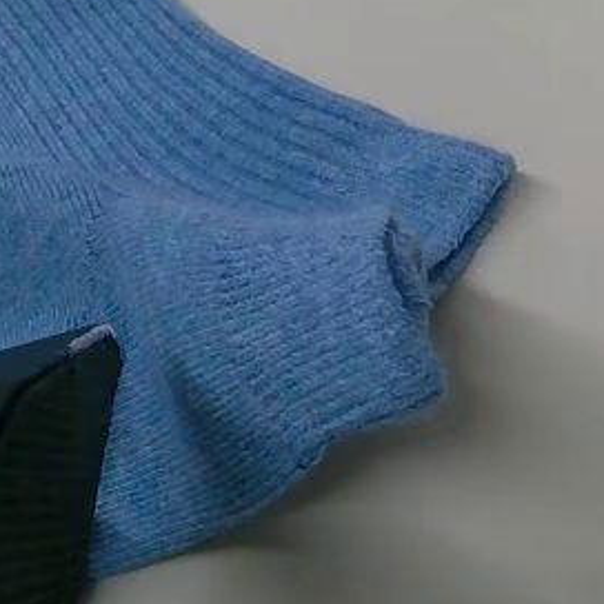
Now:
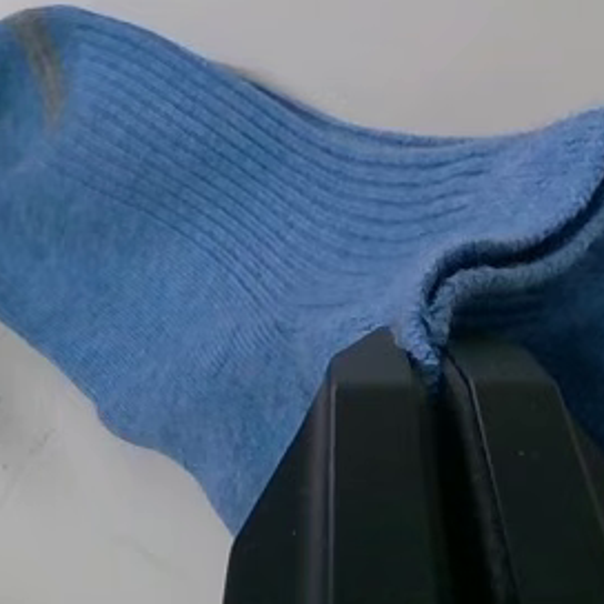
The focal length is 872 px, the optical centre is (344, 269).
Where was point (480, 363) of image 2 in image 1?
on the gripper
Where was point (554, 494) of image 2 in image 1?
on the gripper
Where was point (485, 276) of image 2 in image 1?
on the gripper
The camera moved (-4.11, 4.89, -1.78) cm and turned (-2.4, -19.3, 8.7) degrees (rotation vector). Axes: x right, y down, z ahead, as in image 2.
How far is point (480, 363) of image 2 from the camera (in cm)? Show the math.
In image 1: it moves with the camera, so can't triangulate
Estimated depth: about 8.0 cm
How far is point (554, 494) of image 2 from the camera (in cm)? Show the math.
In image 1: it moves with the camera, so can't triangulate
Estimated depth: about 6.5 cm
